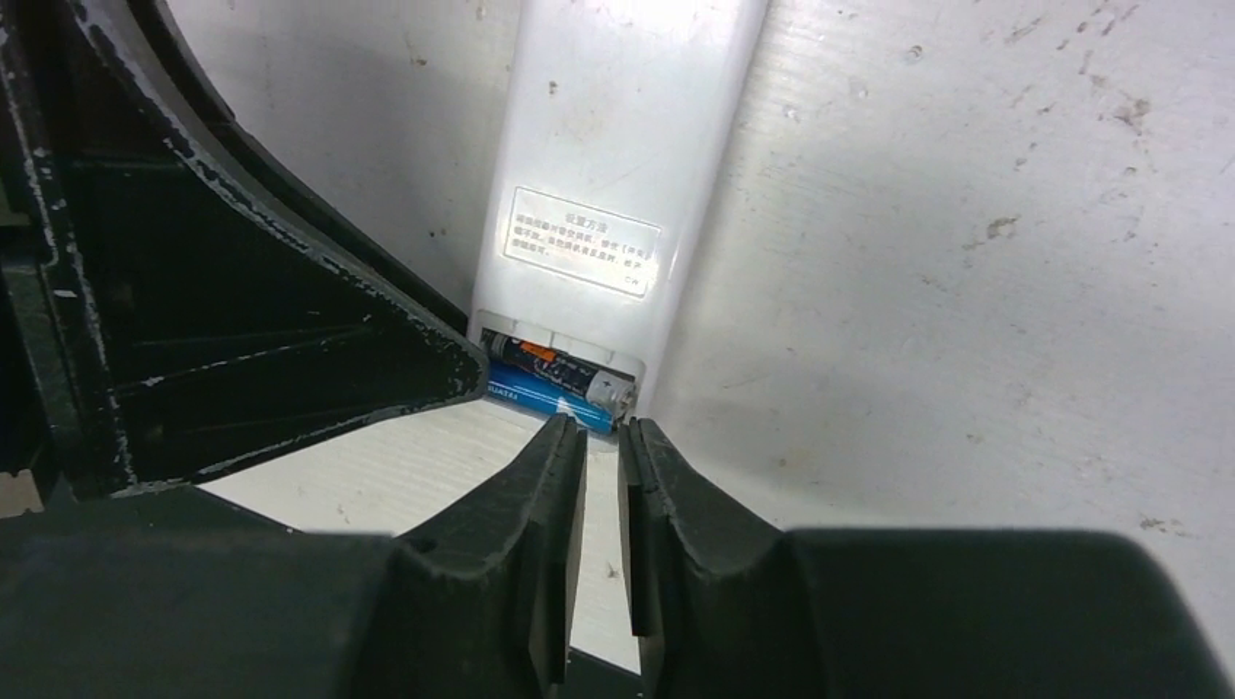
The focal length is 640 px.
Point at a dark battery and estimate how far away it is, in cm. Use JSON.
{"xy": [584, 379], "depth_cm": 17.1}
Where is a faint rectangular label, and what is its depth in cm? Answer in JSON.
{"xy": [580, 241], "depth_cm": 15.7}
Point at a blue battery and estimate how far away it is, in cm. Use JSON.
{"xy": [516, 386], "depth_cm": 17.8}
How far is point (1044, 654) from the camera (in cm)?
3.0
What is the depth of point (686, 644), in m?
0.06
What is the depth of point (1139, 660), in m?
0.03
